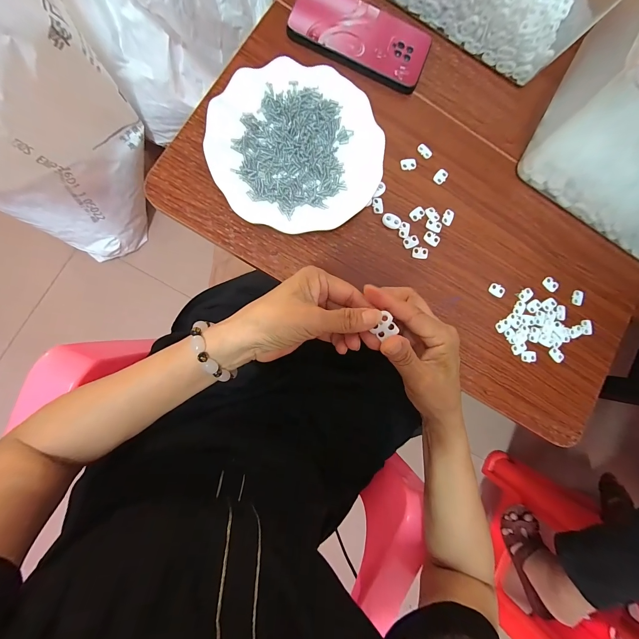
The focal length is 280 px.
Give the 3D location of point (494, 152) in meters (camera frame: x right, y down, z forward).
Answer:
(0.218, -0.208, 0.352)

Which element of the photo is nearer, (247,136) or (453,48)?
(247,136)

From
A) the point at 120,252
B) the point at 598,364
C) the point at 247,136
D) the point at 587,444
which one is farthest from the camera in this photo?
the point at 587,444

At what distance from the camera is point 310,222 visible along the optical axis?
30.6cm

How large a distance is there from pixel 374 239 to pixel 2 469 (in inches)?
15.38

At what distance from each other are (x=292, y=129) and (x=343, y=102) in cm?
6.6

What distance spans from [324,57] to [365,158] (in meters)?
0.138

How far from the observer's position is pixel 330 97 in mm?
316

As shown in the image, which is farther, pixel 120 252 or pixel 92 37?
pixel 120 252

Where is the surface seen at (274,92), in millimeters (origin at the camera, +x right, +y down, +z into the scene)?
(-49, -250, 309)

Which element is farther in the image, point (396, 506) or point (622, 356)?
point (622, 356)

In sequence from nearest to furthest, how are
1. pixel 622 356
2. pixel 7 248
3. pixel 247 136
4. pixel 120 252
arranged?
pixel 247 136
pixel 622 356
pixel 120 252
pixel 7 248

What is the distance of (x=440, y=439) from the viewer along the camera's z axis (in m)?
0.276

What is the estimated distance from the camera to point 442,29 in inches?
13.88

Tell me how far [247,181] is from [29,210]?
0.626 metres

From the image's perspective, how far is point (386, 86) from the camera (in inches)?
13.61

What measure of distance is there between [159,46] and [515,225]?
683 millimetres

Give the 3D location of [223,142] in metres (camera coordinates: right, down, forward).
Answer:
(-0.101, -0.186, 0.296)

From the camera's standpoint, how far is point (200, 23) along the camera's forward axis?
0.493 meters

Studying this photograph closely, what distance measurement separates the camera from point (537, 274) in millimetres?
350

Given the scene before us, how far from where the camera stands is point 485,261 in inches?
13.56

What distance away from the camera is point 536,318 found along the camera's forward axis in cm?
34.4

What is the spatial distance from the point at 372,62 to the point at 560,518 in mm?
1010
